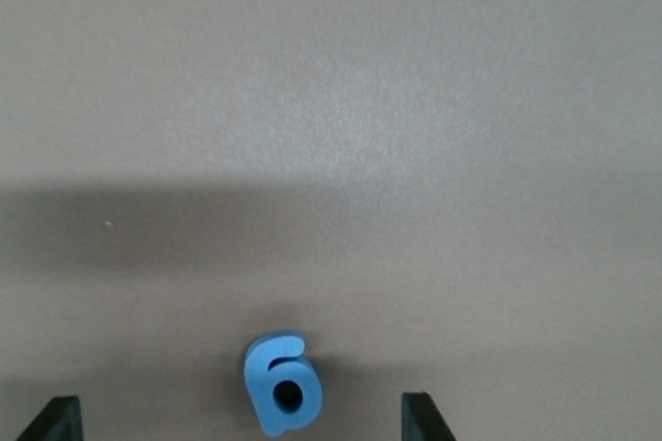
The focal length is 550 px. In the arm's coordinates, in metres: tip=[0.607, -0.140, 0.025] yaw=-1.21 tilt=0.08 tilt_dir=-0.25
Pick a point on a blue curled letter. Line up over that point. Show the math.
Blue curled letter: pixel (283, 384)
Where the gripper would land: (243, 376)
Offset right in the picture ≈ 0.014 m
Offset up in the picture ≈ -0.005 m
Picture right, in the arm's axes = (cos(yaw), sin(yaw)) = (cos(-1.21), sin(-1.21)) = (0.353, -0.936)
Picture up, in the arm's axes = (-sin(yaw), cos(yaw)) = (0.936, 0.353)
Move = offset right × picture right + offset up × picture up = 0.014 × (0.353, -0.936) + (-0.005) × (0.936, 0.353) = (0.000, -0.015) m
Goal = tip + move = (0.607, -0.140) + (0.000, -0.015) = (0.607, -0.155) m
Distance to move = √(0.000² + (-0.015)²) = 0.015 m
Lined up to begin with (within 0.02 m)? 0.015 < 0.02, so yes
